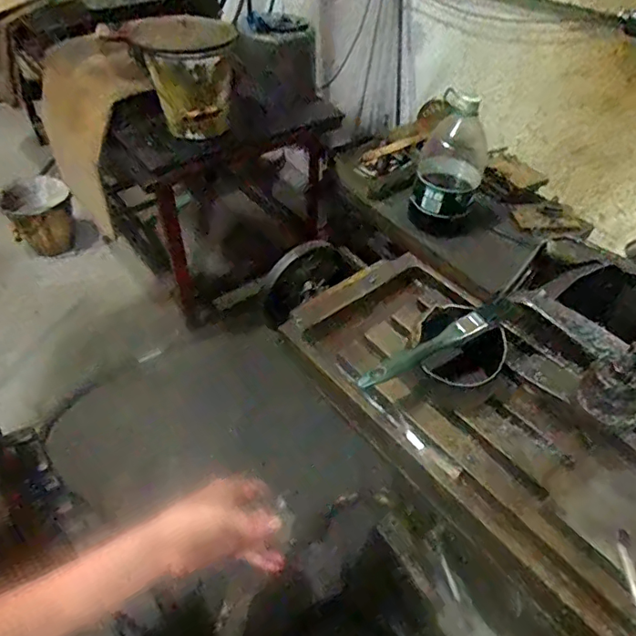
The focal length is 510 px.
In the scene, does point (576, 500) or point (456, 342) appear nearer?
point (576, 500)

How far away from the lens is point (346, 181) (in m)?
1.624

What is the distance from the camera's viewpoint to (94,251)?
190.8 cm

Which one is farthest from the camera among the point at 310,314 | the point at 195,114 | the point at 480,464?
the point at 195,114

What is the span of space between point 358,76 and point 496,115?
60.0cm

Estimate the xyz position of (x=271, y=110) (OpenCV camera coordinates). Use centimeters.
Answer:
(-13.8, -62.3, 154.1)

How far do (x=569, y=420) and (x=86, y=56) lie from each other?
179.7 centimetres

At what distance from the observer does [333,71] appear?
2.061 metres

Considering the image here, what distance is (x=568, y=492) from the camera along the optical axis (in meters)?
0.494

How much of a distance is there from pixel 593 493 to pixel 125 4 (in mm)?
1609

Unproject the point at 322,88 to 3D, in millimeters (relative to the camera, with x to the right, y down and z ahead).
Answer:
(16, -905, 2026)

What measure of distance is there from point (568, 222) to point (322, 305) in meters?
1.153

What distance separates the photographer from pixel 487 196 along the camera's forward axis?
57.38 inches

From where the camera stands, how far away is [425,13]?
6.004 ft

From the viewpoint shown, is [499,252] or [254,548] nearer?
[254,548]

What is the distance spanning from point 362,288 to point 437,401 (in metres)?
0.201

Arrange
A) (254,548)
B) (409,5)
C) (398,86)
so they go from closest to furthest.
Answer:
1. (254,548)
2. (409,5)
3. (398,86)

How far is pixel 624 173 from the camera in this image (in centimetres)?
154.5

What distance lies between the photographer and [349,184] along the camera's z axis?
1637 mm

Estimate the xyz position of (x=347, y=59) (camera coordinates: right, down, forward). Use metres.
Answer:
(0.116, -1.014, 2.014)

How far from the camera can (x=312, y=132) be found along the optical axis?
5.522 feet

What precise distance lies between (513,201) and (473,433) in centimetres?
111.4
